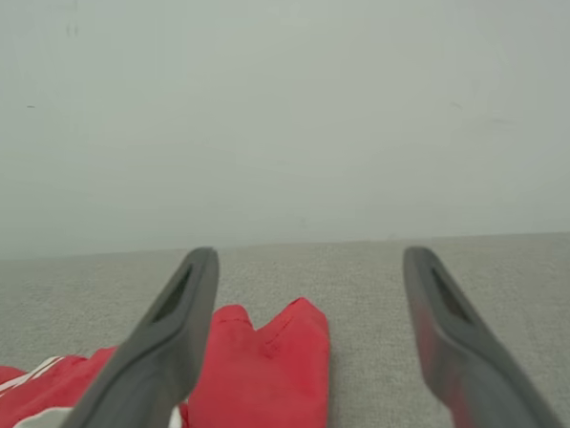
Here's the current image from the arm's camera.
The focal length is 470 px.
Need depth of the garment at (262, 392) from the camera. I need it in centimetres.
Roughly 24.4 cm.
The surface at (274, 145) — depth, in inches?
Roughly 25.9 in.
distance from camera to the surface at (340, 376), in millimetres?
Roughly 286 mm.
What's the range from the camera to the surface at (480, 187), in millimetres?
Roughly 626 mm.
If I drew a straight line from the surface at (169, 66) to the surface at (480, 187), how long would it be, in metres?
Roughly 0.455 m.
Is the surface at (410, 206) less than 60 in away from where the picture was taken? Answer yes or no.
Yes.
